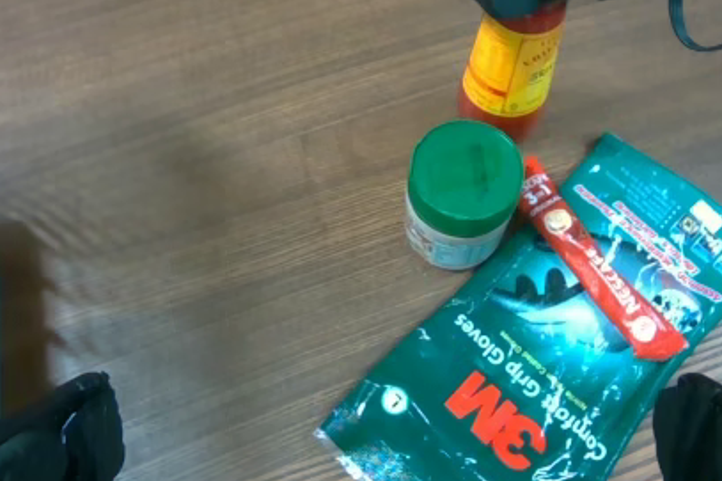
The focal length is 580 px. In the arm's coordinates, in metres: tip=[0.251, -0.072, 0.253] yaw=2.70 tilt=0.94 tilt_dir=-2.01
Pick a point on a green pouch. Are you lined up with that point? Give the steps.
Green pouch: at (479, 428)
Where the gripper would land if lowered straight down: (398, 470)
Offset right in the image: about 0.047 m
Offset up in the image: about 0.022 m
Image right, in the arm's axes = (cos(yaw), sin(yaw)) = (cos(2.70), sin(2.70)) = (-0.904, 0.427)
Image up, in the arm's axes = (-sin(yaw), cos(yaw)) = (-0.427, -0.904)
Move = offset right * image right + offset up * image up = 0.047 * (-0.904, 0.427) + 0.022 * (-0.427, -0.904) = (-0.052, 0.000) m
Target = tip + move = (0.251, -0.072) + (-0.052, 0.000) = (0.199, -0.072) m
Length of the move = sqrt((-0.052)^2 + 0.000^2) = 0.052 m
Lined up (within 0.02 m)? 0.052 >= 0.02, so no
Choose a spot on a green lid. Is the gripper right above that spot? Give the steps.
Green lid: at (463, 180)
Where the gripper would land if lowered straight down: (398, 470)
Offset right in the image: about 0.037 m
Offset up in the image: about 0.146 m
Image right, in the arm's axes = (cos(yaw), sin(yaw)) = (cos(2.70), sin(2.70)) = (-0.904, 0.427)
Image up, in the arm's axes = (-sin(yaw), cos(yaw)) = (-0.427, -0.904)
Move = offset right * image right + offset up * image up = 0.037 * (-0.904, 0.427) + 0.146 * (-0.427, -0.904) = (-0.096, -0.116) m
Target = tip + move = (0.251, -0.072) + (-0.096, -0.116) = (0.155, -0.188) m
Length of the move = sqrt((-0.096)^2 + (-0.116)^2) = 0.151 m
Lined up (within 0.02 m)? 0.151 >= 0.02, so no
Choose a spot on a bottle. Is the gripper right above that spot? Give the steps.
Bottle: at (508, 77)
Where the gripper would land if lowered straight down: (398, 470)
Offset right in the image: about 0.067 m
Offset up in the image: about 0.220 m
Image right, in the arm's axes = (cos(yaw), sin(yaw)) = (cos(2.70), sin(2.70)) = (-0.904, 0.427)
Image up, in the arm's axes = (-sin(yaw), cos(yaw)) = (-0.427, -0.904)
Move = offset right * image right + offset up * image up = 0.067 * (-0.904, 0.427) + 0.220 * (-0.427, -0.904) = (-0.155, -0.170) m
Target = tip + move = (0.251, -0.072) + (-0.155, -0.170) = (0.096, -0.242) m
Length of the move = sqrt((-0.155)^2 + (-0.170)^2) = 0.230 m
Lined up (within 0.02 m)? 0.230 >= 0.02, so no
